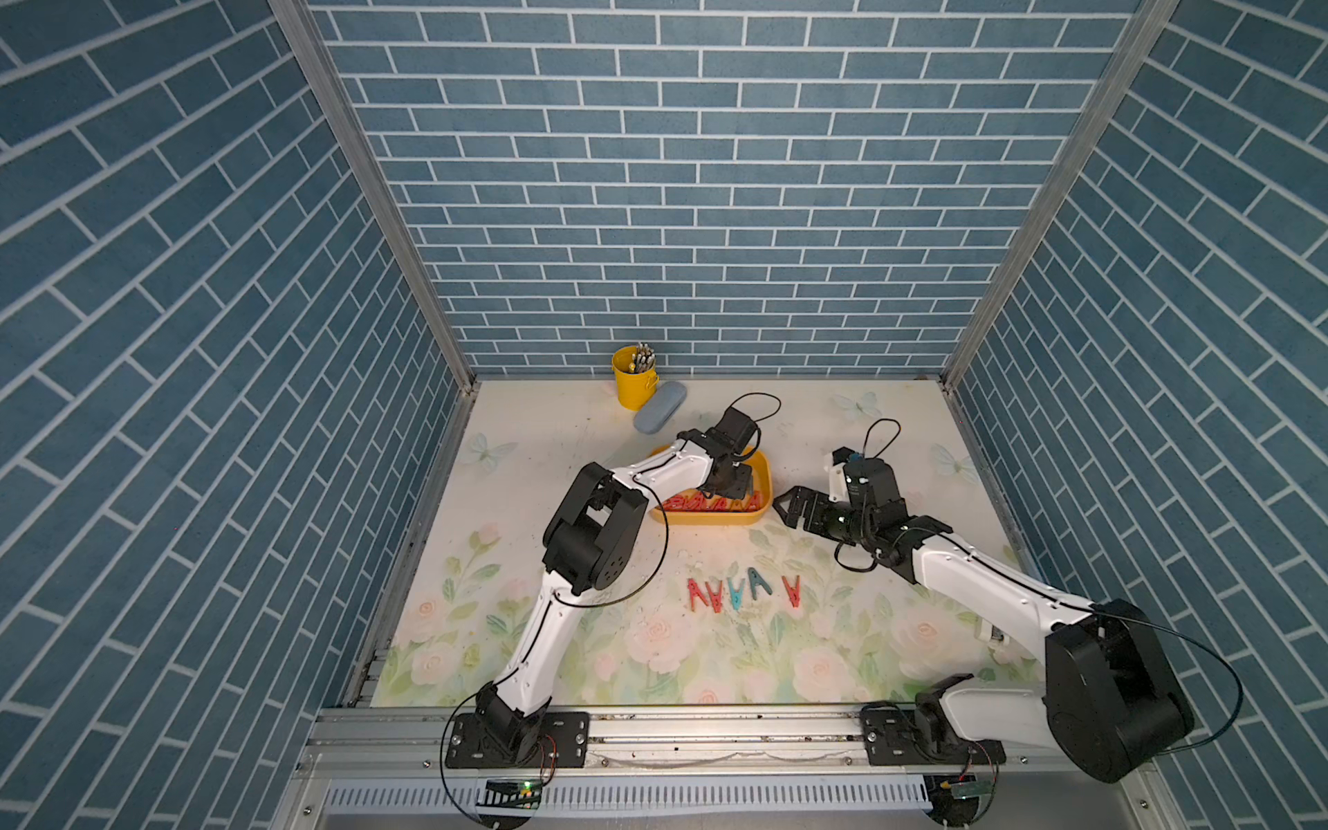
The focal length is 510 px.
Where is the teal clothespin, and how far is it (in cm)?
(756, 580), 90.6 cm
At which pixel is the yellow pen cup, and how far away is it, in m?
(637, 379), 1.104 m
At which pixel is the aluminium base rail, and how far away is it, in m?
(795, 767), 0.736 m
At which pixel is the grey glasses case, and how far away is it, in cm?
(658, 411), 112.2 cm
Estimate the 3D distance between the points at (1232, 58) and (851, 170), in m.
0.466
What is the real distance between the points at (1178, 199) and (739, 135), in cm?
62.5
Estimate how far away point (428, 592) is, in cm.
90.4
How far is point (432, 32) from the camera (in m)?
0.739
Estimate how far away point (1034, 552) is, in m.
0.992
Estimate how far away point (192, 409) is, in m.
0.571
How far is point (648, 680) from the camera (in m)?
0.810
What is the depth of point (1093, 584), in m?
0.839
